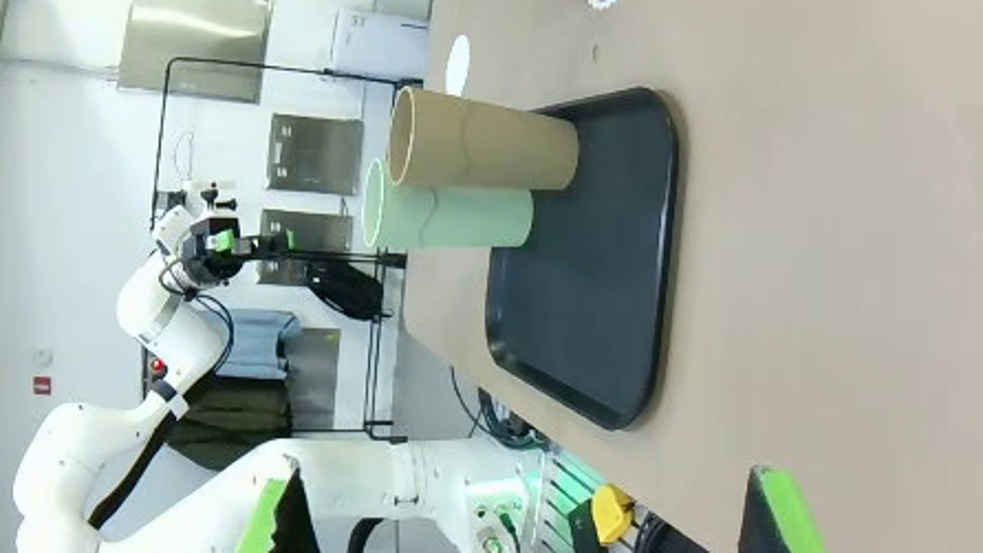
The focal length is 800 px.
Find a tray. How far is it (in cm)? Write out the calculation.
Location: (578, 298)
Opposite edges: (566, 406), (595, 97)
Size in the image = √((595 − 566)² + (406 − 97)²) = 310 px
True size ≈ 26.5 cm
Distance from the camera = focal length × true size ÷ size in the image = 800 × 26.5 ÷ 310 = 68.4 cm
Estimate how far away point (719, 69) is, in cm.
52.1
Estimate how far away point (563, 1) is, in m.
0.765
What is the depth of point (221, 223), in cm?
104.1
